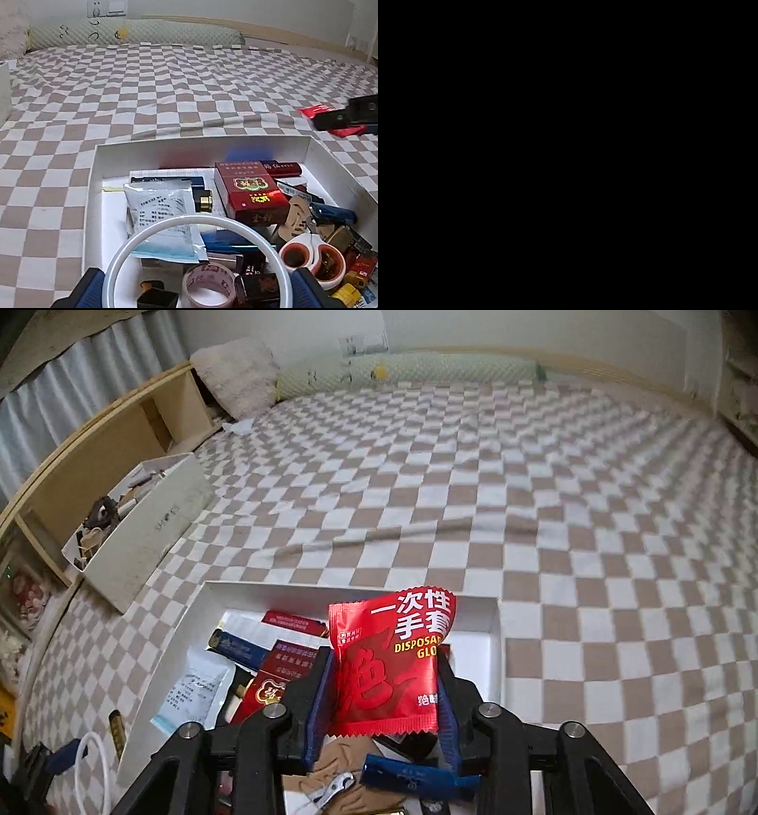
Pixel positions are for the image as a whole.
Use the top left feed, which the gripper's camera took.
What's the camera-distance offset of the point at (330, 137) beyond the point at (62, 282)?
(A) 0.10 m (B) 0.17 m (C) 0.30 m (D) 0.50 m
(C)
Depth estimate for the bed at (198, 91), please.
(A) 0.59 m (B) 1.00 m
(A)
Who is nearer to the camera, the tray at (365, 201) or the point at (159, 92)?
(A) the tray at (365, 201) (B) the point at (159, 92)
(A)
Please determine whether the point at (107, 97) is closer to the camera than the point at (158, 151).
(A) No (B) Yes
(A)
Let me check the distance from the point at (158, 151) to the bed at (198, 91).
(A) 0.57 m (B) 0.29 m
(B)
